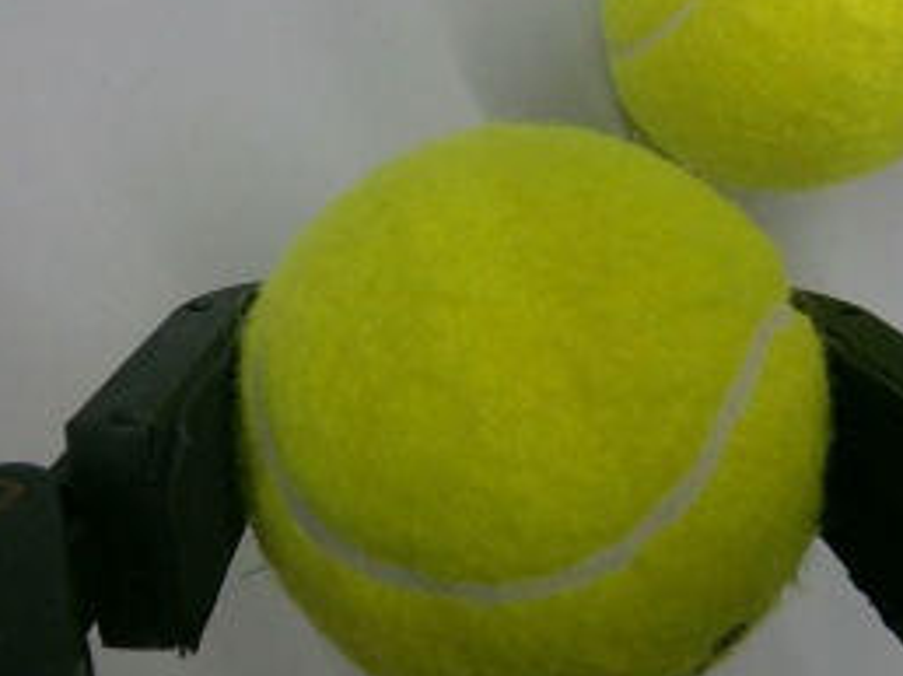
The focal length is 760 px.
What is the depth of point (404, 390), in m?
0.068
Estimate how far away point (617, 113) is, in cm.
16.5
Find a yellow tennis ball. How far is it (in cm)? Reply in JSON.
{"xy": [537, 387], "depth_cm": 6.7}
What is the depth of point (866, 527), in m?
0.078
